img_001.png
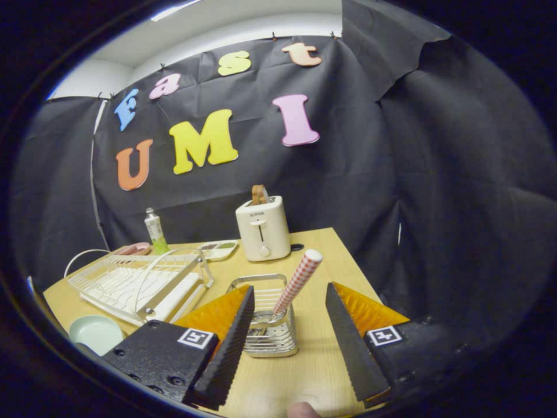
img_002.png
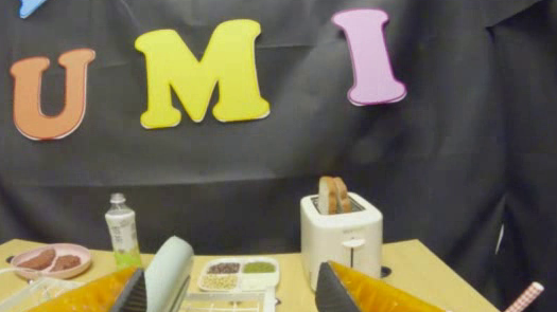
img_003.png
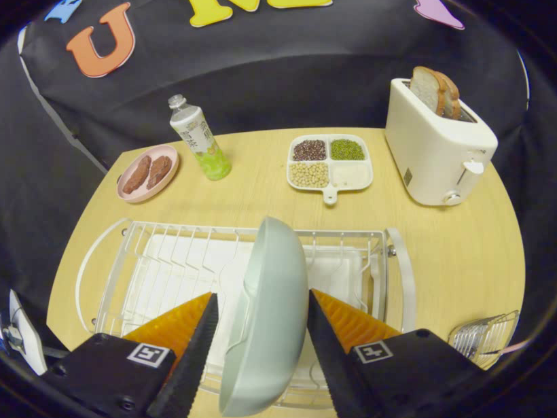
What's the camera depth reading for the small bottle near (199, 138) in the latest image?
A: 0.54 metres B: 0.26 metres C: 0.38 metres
C
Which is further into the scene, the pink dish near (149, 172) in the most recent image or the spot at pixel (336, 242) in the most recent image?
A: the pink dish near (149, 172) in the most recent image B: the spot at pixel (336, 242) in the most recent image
A
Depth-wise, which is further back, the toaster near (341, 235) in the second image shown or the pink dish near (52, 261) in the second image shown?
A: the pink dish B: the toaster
A
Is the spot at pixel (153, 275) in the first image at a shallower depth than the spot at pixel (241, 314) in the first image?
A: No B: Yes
A
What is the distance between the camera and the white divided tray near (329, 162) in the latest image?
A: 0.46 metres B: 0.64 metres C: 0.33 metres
A
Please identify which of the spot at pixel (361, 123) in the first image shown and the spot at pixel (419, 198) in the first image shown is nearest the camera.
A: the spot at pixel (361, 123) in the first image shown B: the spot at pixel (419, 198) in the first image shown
B
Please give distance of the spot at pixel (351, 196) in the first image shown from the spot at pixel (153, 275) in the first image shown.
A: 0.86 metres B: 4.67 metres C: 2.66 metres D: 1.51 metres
A
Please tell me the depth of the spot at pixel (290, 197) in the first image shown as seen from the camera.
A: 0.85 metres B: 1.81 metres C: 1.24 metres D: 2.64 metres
A
